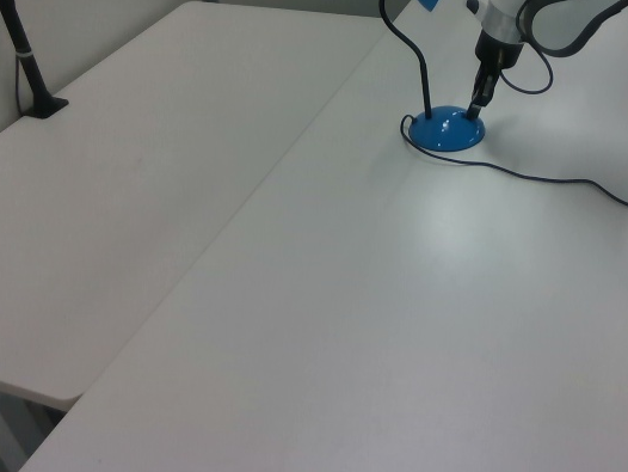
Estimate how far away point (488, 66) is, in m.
1.211
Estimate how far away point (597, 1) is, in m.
0.986
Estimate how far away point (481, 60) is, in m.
1.213
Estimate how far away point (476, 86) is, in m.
1.264
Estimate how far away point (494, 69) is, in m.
1.212
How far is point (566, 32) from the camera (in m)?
1.016
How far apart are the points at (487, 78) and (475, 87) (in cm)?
4.6
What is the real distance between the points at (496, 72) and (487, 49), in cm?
4.3
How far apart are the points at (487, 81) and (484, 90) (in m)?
0.016
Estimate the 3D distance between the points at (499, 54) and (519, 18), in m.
0.075
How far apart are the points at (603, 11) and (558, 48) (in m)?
0.080
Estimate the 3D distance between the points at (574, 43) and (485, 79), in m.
0.220
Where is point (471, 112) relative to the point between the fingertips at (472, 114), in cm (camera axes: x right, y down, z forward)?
-0.4, 0.0, -1.8
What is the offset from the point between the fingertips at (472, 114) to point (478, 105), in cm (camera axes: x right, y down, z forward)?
0.7, -1.2, -2.8
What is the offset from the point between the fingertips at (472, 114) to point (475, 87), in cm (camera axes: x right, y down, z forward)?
-0.1, -4.0, -5.8
